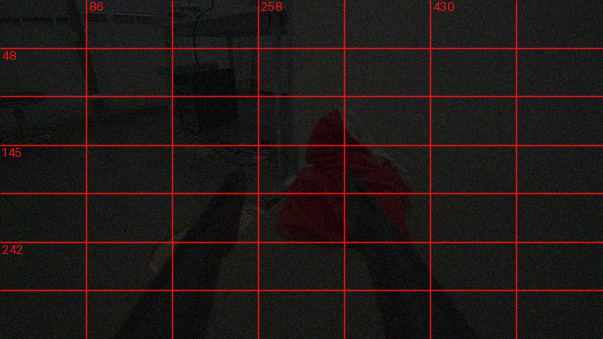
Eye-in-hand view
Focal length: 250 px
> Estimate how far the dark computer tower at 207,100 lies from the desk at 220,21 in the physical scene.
Estimated: 74 centimeters.
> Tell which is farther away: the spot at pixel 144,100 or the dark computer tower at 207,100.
The spot at pixel 144,100 is the farther one.
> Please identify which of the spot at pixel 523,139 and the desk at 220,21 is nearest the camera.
Closer: the spot at pixel 523,139
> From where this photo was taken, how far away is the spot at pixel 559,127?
Estimated at 57 centimeters.
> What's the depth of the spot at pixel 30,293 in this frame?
Roughly 74 centimeters.
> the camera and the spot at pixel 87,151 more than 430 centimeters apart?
No.
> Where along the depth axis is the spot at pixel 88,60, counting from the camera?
207 centimeters or so.
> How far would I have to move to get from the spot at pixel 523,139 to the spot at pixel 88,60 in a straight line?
Just about 295 centimeters.
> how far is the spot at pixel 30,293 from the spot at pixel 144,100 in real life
It comes to 221 centimeters.
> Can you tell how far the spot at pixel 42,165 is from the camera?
Close to 154 centimeters.
